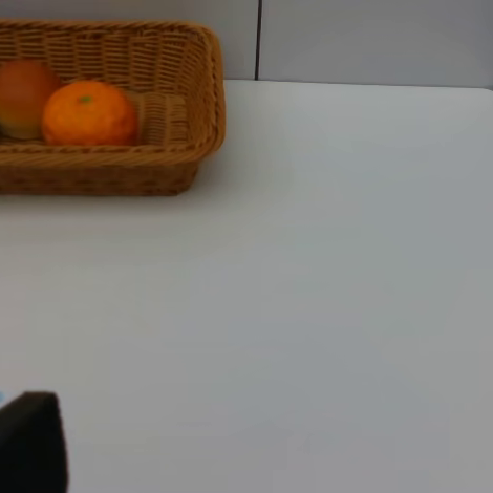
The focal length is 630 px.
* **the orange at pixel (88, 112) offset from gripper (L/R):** Left by 16 cm
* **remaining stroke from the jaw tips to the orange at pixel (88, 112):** 41 cm
